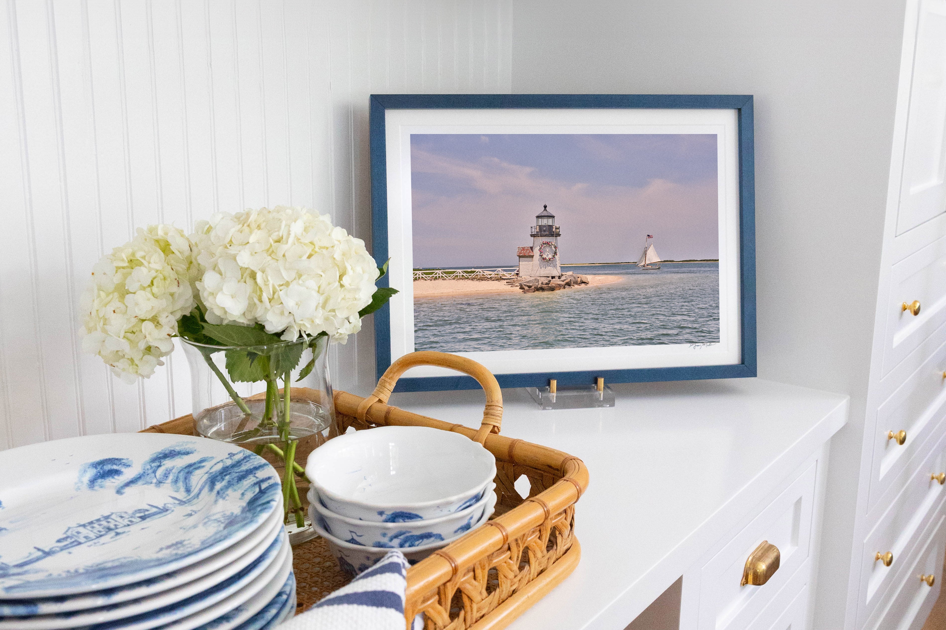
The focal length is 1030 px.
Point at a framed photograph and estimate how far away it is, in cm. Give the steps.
Location: (566, 236)
Endpoints: (373, 222), (753, 250)
Span in the image = sqrt((753 - 373)**2 + (250 - 222)**2) = 381 px
Actual span ~ 49.1 cm
Distance = focal length * actual span / span in the image = 1030 * 49.1 / 381 = 132.7 cm
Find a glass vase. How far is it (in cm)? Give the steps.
Location: (267, 408)
Endpoints: (231, 346), (314, 535)
Span in the image = sqrt((314 - 231)**2 + (535 - 346)**2) = 206 px
Actual span ~ 18.2 cm
Distance = focal length * actual span / span in the image = 1030 * 18.2 / 206 = 91.0 cm
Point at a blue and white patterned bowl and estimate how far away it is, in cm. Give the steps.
Location: (400, 472)
Endpoints: (306, 474), (495, 470)
Span in the image = sqrt((495 - 306)**2 + (474 - 470)**2) = 189 px
Actual span ~ 16.4 cm
Distance = focal length * actual span / span in the image = 1030 * 16.4 / 189 = 89.4 cm
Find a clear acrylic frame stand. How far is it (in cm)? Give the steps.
Location: (572, 396)
Endpoints: (531, 396), (613, 396)
Span in the image = 613 - 531 = 82 px
Actual span ~ 10.6 cm
Distance = focal length * actual span / span in the image = 1030 * 10.6 / 82 = 133.1 cm
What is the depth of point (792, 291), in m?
1.360
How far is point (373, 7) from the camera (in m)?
1.335
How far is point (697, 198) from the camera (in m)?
1.344
